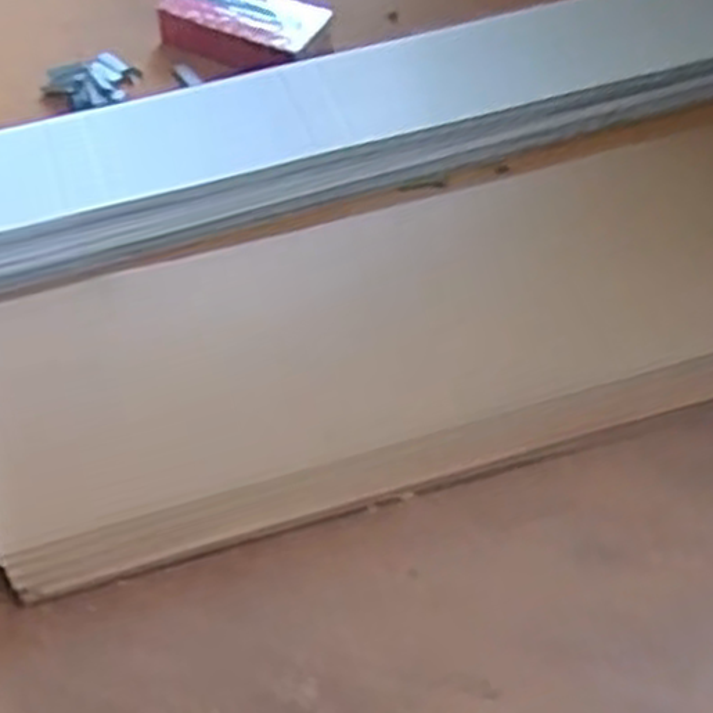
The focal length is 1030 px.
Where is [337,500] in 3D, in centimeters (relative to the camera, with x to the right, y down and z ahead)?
(-1.3, 9.2, 66.4)

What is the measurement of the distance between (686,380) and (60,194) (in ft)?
1.670

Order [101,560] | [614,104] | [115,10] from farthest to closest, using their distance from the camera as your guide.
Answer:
[115,10]
[614,104]
[101,560]

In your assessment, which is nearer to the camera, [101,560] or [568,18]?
[101,560]

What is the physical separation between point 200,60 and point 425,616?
1.854 feet

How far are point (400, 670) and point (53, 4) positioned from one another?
77.7cm

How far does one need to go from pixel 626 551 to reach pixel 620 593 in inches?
1.11

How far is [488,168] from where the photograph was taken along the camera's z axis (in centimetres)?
86.9

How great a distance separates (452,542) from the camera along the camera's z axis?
0.659 metres

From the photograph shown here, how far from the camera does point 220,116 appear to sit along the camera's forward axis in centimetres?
87.3

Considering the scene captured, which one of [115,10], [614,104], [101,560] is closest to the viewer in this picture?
[101,560]

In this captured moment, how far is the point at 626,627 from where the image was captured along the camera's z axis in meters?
0.638

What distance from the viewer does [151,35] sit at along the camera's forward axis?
0.972m

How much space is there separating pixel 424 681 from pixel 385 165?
40.5 cm

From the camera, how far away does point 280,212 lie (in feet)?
2.701

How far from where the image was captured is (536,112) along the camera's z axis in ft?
2.843

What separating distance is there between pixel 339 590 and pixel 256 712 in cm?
8.8

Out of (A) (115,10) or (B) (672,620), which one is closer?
(B) (672,620)

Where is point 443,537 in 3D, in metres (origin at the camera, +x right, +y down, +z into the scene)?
(0.055, 0.115, 0.660)

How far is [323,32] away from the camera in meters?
0.935

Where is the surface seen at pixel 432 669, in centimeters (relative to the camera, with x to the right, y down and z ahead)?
(4.4, 18.5, 61.7)

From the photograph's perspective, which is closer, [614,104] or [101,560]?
[101,560]

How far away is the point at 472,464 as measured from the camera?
0.685m
